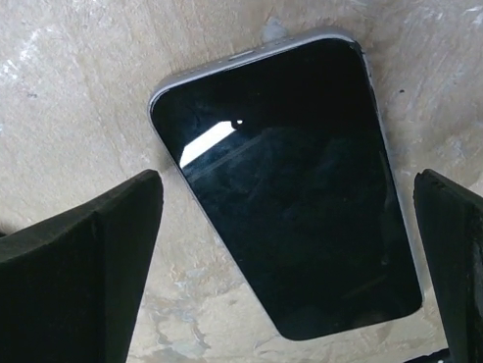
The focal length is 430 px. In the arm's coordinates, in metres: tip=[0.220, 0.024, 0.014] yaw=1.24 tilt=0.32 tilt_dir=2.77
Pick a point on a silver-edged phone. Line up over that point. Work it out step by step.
Silver-edged phone: at (291, 186)
Going straight down, the gripper lands at: (288, 174)
Error right in the image ≈ 0.002 m
Error up in the image ≈ -0.006 m
Image right, in the arm's axes = (cos(yaw), sin(yaw)) = (cos(1.24), sin(1.24)) = (0.325, 0.946)
Image up, in the arm's axes = (-sin(yaw), cos(yaw)) = (-0.946, 0.325)
Move = error right · image right + error up · image up = 0.002 · (0.325, 0.946) + (-0.006) · (-0.946, 0.325) = (0.006, 0.000) m
New position = tip + move = (0.220, 0.024) + (0.006, 0.000) = (0.226, 0.024) m
Length of the move = √(0.006² + 0.000²) = 0.006 m
Lined up to begin with (within 0.02 m)? 0.006 < 0.02, so yes
